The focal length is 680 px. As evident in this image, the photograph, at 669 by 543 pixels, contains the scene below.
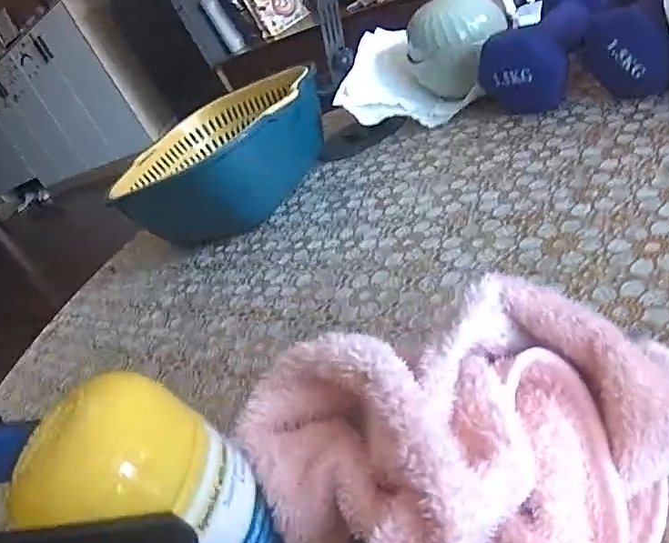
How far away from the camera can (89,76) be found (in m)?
3.159

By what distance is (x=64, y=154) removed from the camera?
3.864 m

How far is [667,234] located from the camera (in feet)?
0.964

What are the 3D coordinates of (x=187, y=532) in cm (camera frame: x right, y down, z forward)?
(-3.5, 5.8, 14.4)

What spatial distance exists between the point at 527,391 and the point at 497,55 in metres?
0.373

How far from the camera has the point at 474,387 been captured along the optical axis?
0.422ft

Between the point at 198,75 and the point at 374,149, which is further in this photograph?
the point at 198,75

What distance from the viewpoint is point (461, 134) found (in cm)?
49.9

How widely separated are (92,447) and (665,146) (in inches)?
13.41

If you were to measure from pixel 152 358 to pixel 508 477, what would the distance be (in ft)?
1.222

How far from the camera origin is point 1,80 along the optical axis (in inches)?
146.28

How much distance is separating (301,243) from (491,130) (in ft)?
0.520

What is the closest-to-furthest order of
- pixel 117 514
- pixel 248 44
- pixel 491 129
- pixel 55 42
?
1. pixel 117 514
2. pixel 491 129
3. pixel 248 44
4. pixel 55 42

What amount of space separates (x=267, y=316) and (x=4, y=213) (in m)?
5.099

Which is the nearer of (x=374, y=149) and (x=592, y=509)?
(x=592, y=509)

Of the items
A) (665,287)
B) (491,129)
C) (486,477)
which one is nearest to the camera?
(486,477)

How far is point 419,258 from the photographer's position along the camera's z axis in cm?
38.0

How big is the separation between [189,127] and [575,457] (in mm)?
578

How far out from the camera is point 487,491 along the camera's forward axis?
4.48 inches

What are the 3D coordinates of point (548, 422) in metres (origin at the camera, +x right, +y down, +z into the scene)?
(0.043, 0.030, 0.131)

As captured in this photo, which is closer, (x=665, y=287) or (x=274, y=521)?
(x=274, y=521)

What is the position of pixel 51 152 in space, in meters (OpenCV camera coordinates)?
(-1.762, -0.794, 3.942)

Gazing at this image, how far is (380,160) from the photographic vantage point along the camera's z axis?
52.6 cm
